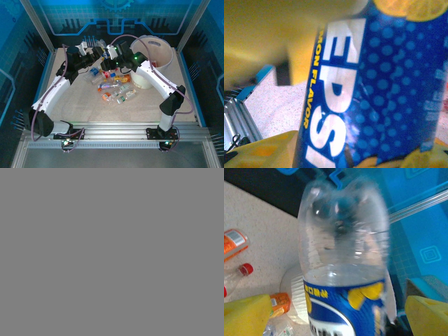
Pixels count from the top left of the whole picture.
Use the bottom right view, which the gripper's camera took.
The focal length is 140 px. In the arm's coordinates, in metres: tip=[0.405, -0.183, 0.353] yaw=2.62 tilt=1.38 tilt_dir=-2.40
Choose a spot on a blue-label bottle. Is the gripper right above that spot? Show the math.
Blue-label bottle: pixel (343, 259)
Going straight down, the gripper lands at: (337, 301)
Offset right in the picture: about -0.015 m, after correcting for the viewing angle (in raw pixels, the point is right of the landing spot)
Offset up in the picture: about 0.022 m
Picture right, in the arm's axes = (cos(yaw), sin(yaw)) = (cos(2.62), sin(2.62)) = (-0.867, 0.498)
Picture up, in the arm's axes = (-sin(yaw), cos(yaw)) = (-0.498, -0.867)
Move = offset right * picture right + offset up * picture up = -0.015 * (-0.867, 0.498) + 0.022 * (-0.498, -0.867) = (0.002, -0.027) m
Target = tip + move = (0.405, -0.183) + (0.002, -0.027) = (0.407, -0.210) m
Length of the move = sqrt(0.002^2 + (-0.027)^2) = 0.027 m
Lined up (within 0.02 m)? 0.027 >= 0.02, so no
